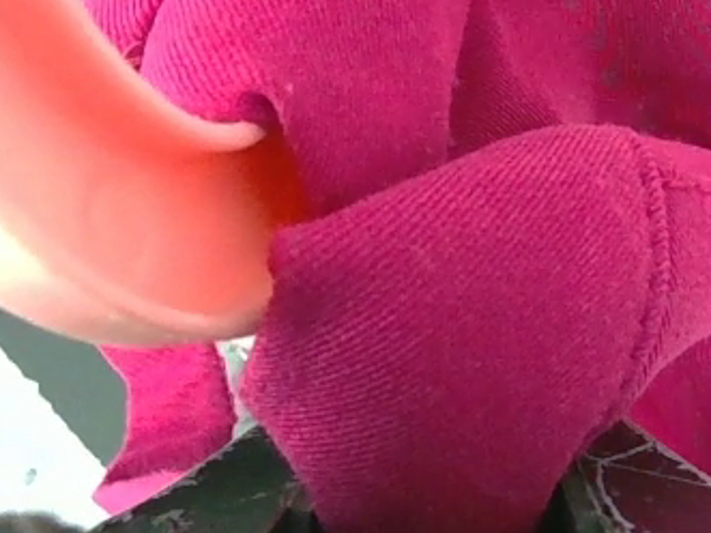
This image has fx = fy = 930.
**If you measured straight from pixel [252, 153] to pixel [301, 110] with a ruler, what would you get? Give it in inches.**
0.3in.

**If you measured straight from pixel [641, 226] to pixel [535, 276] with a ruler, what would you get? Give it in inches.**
0.6in.

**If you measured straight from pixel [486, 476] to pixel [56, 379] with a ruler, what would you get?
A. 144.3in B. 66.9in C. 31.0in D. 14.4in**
D

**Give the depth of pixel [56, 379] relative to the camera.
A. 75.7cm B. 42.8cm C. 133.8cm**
B

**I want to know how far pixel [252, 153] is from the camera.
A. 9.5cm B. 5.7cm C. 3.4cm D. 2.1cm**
A

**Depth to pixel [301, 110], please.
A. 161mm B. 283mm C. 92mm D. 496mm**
C

